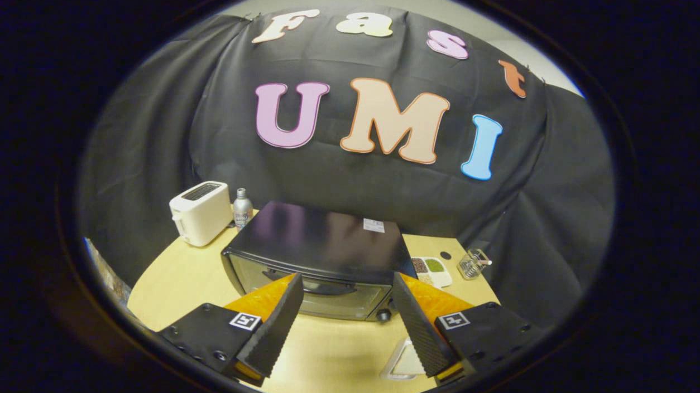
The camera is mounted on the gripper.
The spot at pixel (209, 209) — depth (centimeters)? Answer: approx. 43.5 centimeters
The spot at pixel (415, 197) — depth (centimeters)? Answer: approx. 66.8 centimeters
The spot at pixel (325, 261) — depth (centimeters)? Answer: approx. 26.4 centimeters
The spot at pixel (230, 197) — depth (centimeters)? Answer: approx. 73.1 centimeters
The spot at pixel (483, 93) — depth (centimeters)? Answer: approx. 45.9 centimeters
